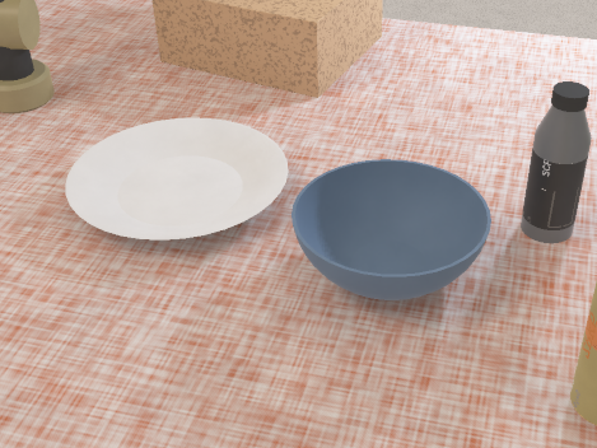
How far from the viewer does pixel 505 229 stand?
79.8 cm

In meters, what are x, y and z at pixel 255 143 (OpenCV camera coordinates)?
(-0.045, -0.084, 0.900)

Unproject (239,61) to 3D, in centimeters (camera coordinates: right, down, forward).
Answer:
(-7.0, -19.5, 103.8)

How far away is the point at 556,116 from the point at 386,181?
0.17m

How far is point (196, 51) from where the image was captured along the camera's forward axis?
3.483 feet

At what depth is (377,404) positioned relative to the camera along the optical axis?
633 millimetres

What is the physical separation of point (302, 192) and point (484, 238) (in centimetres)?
16.4

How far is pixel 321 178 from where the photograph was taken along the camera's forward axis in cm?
77.0

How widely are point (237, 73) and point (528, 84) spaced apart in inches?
13.87

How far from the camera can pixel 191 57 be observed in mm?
1071

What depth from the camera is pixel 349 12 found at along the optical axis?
102.8 cm

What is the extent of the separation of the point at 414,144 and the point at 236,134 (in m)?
0.19

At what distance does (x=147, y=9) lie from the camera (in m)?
1.24

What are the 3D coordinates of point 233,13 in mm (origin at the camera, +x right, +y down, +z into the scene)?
(-75, -244, 1003)

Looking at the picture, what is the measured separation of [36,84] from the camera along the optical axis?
99.2 cm

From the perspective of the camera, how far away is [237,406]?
637mm
